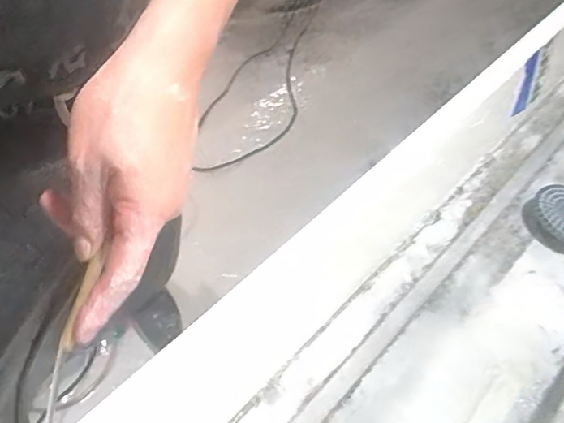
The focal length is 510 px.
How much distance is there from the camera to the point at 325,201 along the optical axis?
1620 mm

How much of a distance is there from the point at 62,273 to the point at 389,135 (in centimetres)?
128.3

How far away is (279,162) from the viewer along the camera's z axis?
5.507ft

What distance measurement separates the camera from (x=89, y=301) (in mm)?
263

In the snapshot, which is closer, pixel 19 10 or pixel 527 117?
pixel 19 10

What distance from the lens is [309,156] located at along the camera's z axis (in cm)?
165.7

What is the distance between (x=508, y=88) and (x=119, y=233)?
0.606 metres

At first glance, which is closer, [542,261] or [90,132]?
[90,132]

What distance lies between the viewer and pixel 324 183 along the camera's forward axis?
161.5cm

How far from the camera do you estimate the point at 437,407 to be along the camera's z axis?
489 millimetres

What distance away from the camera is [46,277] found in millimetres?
495

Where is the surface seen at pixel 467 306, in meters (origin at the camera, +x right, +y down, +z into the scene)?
(0.184, 0.098, 0.568)

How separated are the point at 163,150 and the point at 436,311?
1.283 feet

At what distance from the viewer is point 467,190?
0.662m

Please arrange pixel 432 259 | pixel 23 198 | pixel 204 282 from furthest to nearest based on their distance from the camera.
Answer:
pixel 204 282, pixel 432 259, pixel 23 198

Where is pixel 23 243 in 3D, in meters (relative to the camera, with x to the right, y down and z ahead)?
(-0.242, 0.029, 0.445)

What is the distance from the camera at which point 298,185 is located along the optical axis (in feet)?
5.392

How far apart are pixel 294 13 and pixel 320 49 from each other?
0.177 m

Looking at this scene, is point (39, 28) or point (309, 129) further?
point (309, 129)

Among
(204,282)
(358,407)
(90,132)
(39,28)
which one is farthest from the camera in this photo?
(204,282)

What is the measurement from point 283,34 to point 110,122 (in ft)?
5.566

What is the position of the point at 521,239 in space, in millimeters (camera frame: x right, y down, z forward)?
(261, 33, 633)

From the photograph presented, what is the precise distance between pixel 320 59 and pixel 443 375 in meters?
1.461
